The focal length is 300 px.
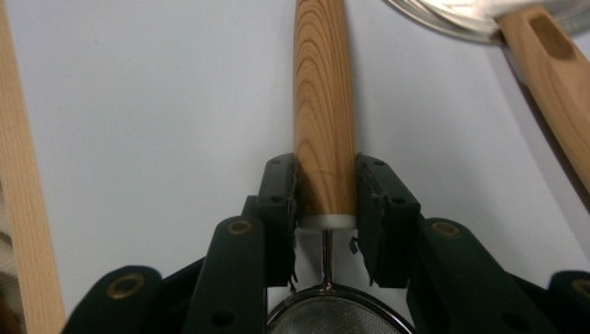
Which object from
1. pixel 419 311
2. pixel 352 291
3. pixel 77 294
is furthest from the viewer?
pixel 77 294

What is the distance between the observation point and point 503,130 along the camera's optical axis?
124mm

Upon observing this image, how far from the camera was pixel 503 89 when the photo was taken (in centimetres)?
12.7

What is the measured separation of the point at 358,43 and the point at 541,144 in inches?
3.40

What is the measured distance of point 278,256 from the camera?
7.6 cm

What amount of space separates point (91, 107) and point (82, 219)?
1.96 inches

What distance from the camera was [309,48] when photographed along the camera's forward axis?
108 millimetres

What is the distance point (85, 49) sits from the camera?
5.60 inches

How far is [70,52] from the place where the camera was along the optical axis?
0.142 meters

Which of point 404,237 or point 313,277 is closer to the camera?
point 404,237

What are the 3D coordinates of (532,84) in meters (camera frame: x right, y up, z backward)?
(0.093, 0.032, -0.117)

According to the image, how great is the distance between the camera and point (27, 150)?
0.135 meters

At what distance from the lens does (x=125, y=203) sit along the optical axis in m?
0.126

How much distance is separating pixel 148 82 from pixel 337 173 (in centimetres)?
10.0

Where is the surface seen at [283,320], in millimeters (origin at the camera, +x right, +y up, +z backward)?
(-4, -47, -92)

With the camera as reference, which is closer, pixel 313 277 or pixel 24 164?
pixel 313 277

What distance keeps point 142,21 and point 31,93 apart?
6.1 cm

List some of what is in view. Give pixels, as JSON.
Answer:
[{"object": "small wire-mesh strainer", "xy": [323, 113]}]
